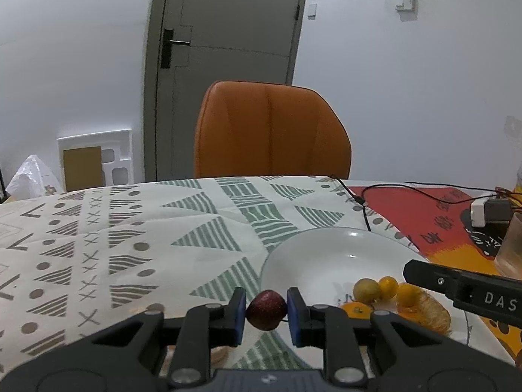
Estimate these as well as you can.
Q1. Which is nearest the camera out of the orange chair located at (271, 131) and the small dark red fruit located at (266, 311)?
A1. the small dark red fruit

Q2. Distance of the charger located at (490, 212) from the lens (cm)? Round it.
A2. 46 centimetres

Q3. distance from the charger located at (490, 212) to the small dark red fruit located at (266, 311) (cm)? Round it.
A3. 60 centimetres

